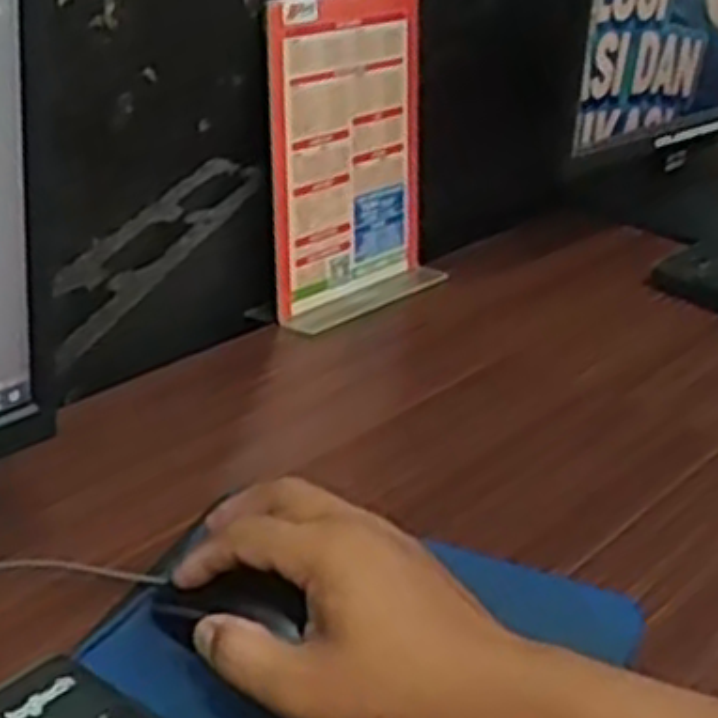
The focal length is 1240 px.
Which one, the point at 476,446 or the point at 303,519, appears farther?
the point at 476,446

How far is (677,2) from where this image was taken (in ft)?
3.154

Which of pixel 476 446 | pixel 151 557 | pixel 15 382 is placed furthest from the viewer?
pixel 476 446

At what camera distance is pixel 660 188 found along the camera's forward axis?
42.19 inches

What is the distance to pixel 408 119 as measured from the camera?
2.882 ft

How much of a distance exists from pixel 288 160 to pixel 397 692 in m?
0.430

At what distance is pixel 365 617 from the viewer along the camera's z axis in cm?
46.3

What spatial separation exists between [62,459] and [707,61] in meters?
0.658

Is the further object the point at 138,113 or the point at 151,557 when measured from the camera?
the point at 138,113

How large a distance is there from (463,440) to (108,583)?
280mm

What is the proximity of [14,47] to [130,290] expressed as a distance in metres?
0.295

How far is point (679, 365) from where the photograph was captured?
937mm

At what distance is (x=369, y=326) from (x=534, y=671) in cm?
44.5

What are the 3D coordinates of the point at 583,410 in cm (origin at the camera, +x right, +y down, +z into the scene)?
(14.0, 3.2, 77.3)

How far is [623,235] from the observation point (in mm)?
968

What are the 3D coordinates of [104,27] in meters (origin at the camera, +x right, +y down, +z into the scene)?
(-0.138, -0.179, 0.665)

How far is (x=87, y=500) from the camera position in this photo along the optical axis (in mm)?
624

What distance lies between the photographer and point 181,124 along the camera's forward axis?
739 mm

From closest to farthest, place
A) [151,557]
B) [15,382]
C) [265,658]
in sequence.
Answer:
[265,658], [15,382], [151,557]

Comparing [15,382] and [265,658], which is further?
[15,382]

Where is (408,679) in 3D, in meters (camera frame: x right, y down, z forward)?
(0.018, 0.115, 0.454)

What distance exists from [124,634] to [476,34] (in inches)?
22.58

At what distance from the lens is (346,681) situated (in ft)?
1.495
